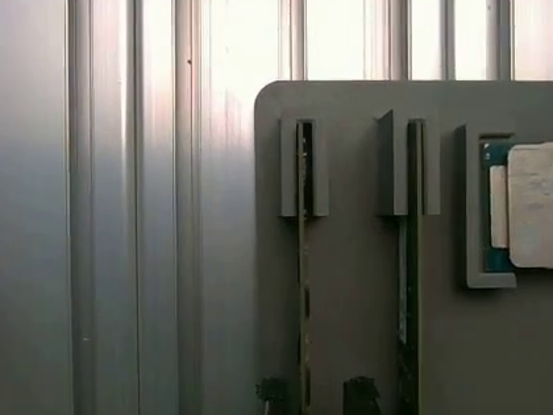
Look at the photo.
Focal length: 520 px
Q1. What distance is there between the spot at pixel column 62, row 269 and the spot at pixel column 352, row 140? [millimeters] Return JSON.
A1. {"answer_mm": 117}

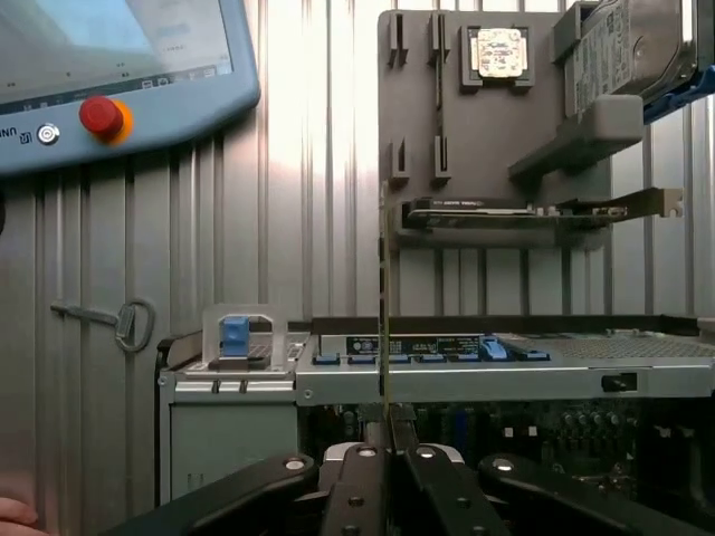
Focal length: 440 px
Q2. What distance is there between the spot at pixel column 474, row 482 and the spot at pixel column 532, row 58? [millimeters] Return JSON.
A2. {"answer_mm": 400}

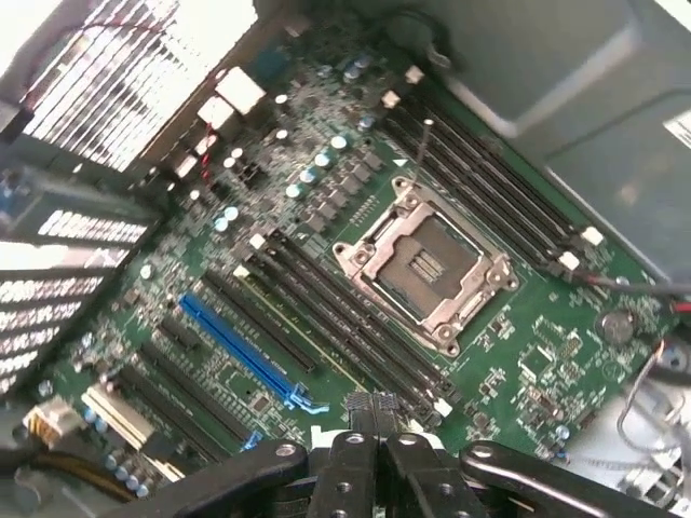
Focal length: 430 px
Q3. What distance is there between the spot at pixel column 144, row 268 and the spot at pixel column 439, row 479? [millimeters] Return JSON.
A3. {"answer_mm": 241}

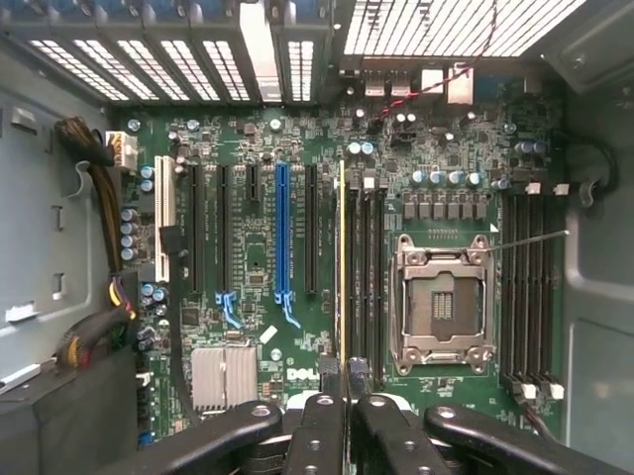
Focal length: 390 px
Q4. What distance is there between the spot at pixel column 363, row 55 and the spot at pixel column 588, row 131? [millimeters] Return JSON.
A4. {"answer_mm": 164}

